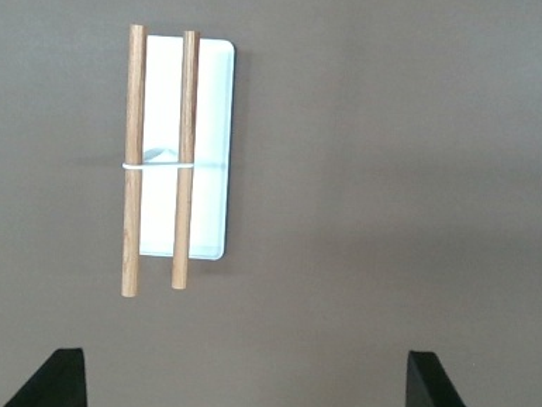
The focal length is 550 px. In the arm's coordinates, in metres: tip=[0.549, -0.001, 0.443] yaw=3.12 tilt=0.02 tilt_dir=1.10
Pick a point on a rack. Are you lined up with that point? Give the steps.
Rack: pixel (185, 162)
Where the gripper would land: (274, 192)
Gap right in the picture ≈ -0.081 m
Gap up in the picture ≈ 0.042 m
Picture right, in the arm's axes = (cos(yaw), sin(yaw)) = (cos(3.12), sin(3.12)) = (-1.000, 0.022)
Picture up, in the arm's axes = (-sin(yaw), cos(yaw)) = (-0.022, -1.000)
Move = gap right × picture right + gap up × picture up = -0.081 × (-1.000, 0.022) + 0.042 × (-0.022, -1.000) = (0.080, -0.044) m
Goal = tip + move = (0.549, -0.001) + (0.080, -0.044) = (0.629, -0.045) m
Distance to move = √(0.080² + (-0.044)²) = 0.091 m
Lined up (within 0.02 m)? 0.091 ≥ 0.02, so no
